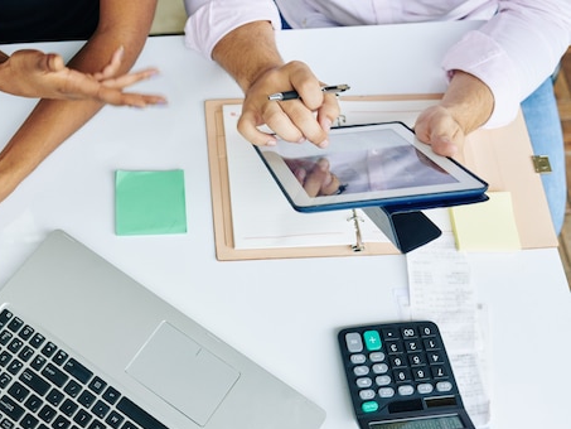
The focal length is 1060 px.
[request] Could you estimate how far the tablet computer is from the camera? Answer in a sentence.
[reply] The camera sees the tablet computer at a depth of 1148 mm.
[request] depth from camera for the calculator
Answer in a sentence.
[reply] The distance between the lens and the calculator is 1138 mm.
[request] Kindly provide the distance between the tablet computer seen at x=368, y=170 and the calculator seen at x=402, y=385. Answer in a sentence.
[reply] Measured in 3D, the distance from the tablet computer seen at x=368, y=170 to the calculator seen at x=402, y=385 is 234 mm.
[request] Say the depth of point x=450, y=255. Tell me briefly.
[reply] Point x=450, y=255 sits 1210 mm from the camera.
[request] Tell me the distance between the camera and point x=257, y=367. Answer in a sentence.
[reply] From the viewpoint of this photo, point x=257, y=367 is 1161 mm away.
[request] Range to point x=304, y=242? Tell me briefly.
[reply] The range from the camera to point x=304, y=242 is 1212 mm.
